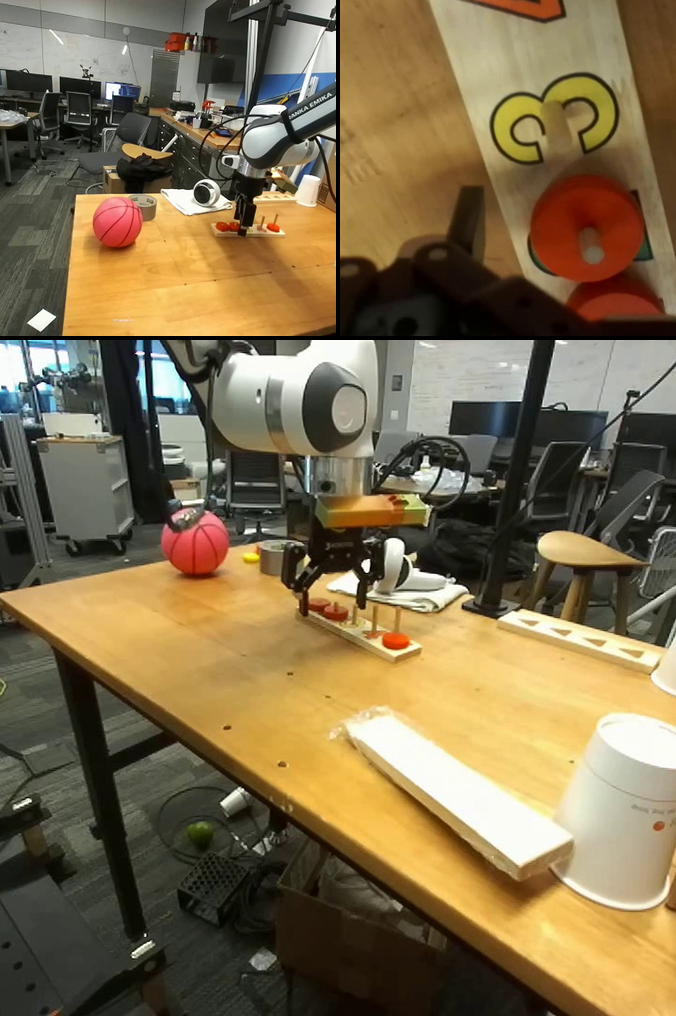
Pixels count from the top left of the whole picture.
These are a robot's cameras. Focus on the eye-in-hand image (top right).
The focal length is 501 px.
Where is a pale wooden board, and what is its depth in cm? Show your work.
Pixel: (537, 51)
Endpoints: (468, 115), (633, 78)
Apparent size = √((633 − 468)² + (115 − 78)²) = 169 px
True size ≈ 5.7 cm
Depth = focal length × true size ÷ apparent size = 501 × 5.7 ÷ 169 = 16.9 cm
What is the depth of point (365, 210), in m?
0.183
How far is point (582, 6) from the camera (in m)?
0.159
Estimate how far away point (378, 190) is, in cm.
18.1
